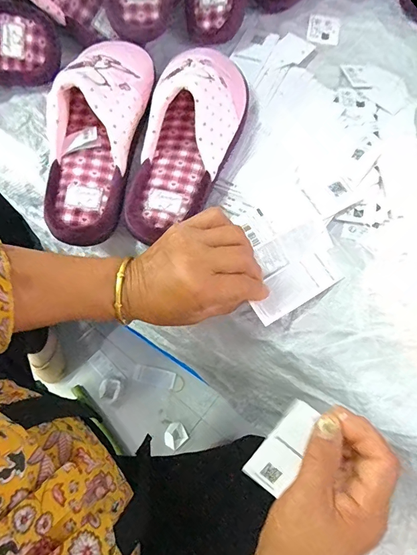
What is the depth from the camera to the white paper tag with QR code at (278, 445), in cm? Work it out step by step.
Opposite edges: (316, 409), (259, 485)
True span across the view ~ 8.7 cm
Apparent span = sqrt((316 - 259)**2 + (485 - 409)**2) = 95 px
Focal length ~ 390 px
Depth = focal length * true span / apparent span = 390 * 8.7 / 95 = 35.7 cm
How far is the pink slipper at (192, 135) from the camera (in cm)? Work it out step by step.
Opposite edges: (205, 48), (151, 244)
True span across the view ~ 20.6 cm
Apparent span = sqrt((205 - 151)**2 + (244 - 48)**2) = 203 px
Depth = focal length * true span / apparent span = 390 * 20.6 / 203 = 39.6 cm
